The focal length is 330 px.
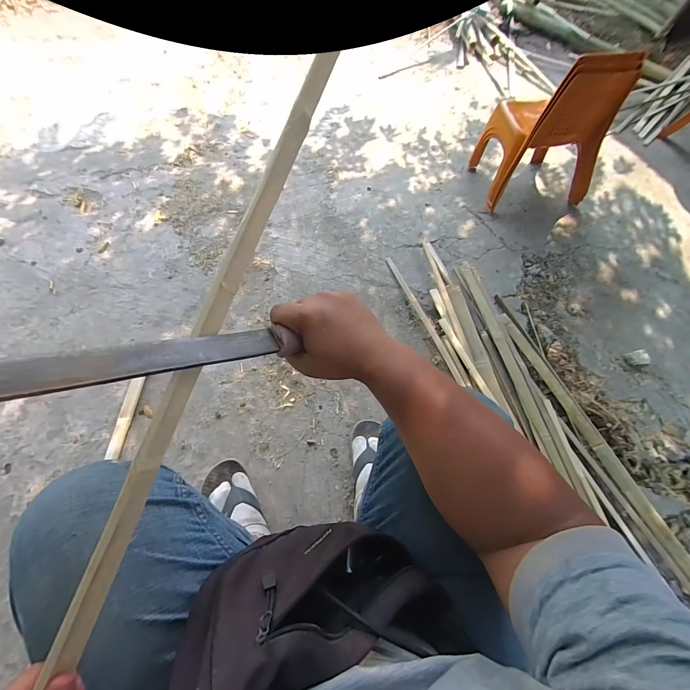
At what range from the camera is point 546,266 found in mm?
1171

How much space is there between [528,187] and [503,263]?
583mm

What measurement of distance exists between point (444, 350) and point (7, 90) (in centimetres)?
245.2

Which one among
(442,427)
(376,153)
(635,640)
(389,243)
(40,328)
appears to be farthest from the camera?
(376,153)

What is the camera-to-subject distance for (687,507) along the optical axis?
83.4cm

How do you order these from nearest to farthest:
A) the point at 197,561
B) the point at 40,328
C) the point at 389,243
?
the point at 197,561 → the point at 40,328 → the point at 389,243

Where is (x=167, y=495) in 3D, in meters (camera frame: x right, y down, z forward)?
(-0.203, 0.172, 0.377)

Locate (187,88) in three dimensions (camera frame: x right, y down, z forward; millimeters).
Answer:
(-824, -1342, 1720)

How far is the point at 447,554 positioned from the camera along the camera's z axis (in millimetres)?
329

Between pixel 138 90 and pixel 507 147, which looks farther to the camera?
pixel 138 90

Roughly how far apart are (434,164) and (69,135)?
1.599 metres

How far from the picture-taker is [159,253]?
107.0cm

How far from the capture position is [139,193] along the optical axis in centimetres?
123.0

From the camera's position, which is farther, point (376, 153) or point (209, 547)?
point (376, 153)

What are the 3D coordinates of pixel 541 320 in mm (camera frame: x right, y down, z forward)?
(625, -79, 1047)

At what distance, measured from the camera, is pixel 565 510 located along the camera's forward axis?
28.1cm

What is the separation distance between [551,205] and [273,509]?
1547 mm

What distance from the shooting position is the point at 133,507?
28.3 centimetres

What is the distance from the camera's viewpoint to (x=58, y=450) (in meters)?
0.747

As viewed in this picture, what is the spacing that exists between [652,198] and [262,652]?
89.32 inches

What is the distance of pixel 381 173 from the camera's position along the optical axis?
1.391m

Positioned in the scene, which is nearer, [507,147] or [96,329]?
[96,329]

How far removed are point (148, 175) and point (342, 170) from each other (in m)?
0.771
